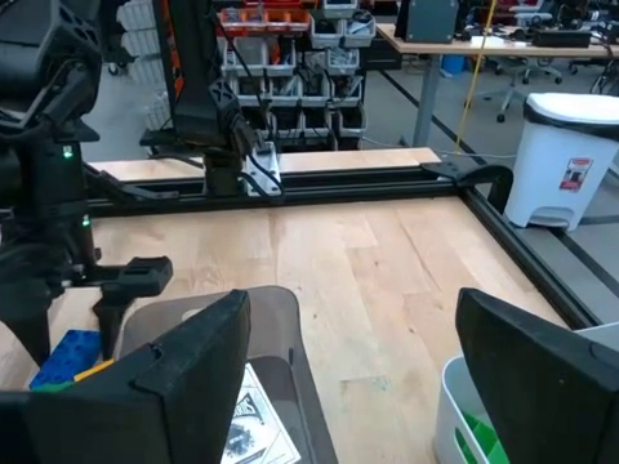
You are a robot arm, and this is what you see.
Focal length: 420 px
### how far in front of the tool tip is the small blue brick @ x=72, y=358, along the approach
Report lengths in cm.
20.9 centimetres.

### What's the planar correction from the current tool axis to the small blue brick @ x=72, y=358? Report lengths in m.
0.224 metres to the left, 0.178 metres down.

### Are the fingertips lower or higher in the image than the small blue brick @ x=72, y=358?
Higher.

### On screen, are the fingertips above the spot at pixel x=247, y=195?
No.

